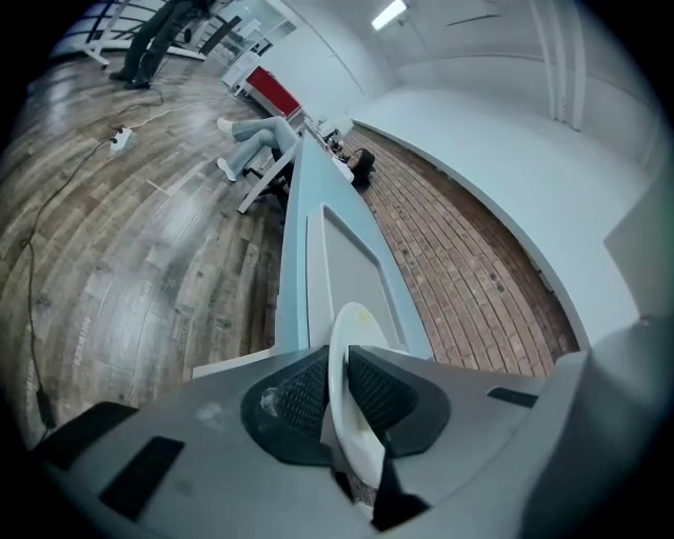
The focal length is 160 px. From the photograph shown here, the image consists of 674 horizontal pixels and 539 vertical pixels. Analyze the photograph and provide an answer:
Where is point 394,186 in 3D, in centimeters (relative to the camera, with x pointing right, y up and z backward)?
(49.0, 74.8, -131.7)

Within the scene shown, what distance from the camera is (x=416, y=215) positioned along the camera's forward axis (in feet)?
3.504

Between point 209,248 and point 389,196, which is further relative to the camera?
point 389,196

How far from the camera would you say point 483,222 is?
75.5cm

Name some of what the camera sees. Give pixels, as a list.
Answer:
- plate (356, 322)

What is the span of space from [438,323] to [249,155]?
1.758 meters

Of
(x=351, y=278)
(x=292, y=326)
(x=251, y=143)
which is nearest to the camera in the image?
(x=292, y=326)

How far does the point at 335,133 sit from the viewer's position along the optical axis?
1.429 metres

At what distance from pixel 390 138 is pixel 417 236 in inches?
61.82

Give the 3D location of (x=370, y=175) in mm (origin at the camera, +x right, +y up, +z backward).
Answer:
(328, 1037, -1599)

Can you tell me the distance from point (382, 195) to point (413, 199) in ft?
1.015

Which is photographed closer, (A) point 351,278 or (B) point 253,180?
(A) point 351,278

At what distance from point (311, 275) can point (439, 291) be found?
855 mm

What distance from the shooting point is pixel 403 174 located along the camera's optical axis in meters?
1.315

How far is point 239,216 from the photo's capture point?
104.9 cm

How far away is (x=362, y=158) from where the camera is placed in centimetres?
128.3

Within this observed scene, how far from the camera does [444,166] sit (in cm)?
94.7

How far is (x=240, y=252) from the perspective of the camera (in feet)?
3.098
